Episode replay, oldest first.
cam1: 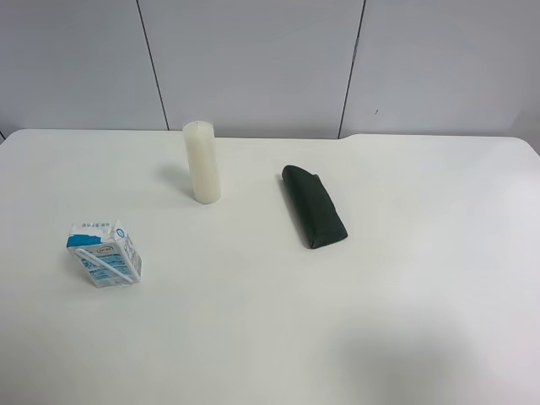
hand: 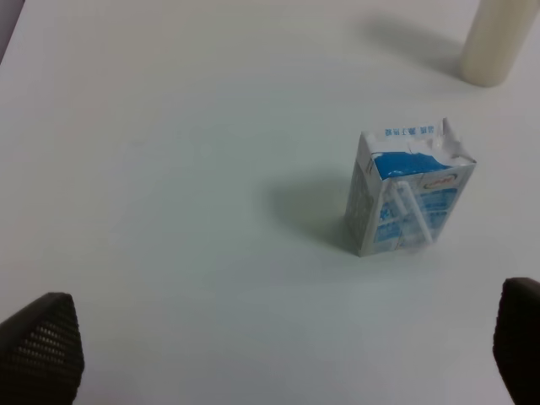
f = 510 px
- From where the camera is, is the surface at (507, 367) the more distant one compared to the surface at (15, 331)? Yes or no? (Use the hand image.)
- yes
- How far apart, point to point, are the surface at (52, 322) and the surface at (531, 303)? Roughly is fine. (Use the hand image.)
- around 98 mm
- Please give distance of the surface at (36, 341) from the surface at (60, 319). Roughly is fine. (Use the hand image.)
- around 11 mm
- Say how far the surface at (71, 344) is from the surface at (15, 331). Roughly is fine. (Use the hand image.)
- around 21 mm
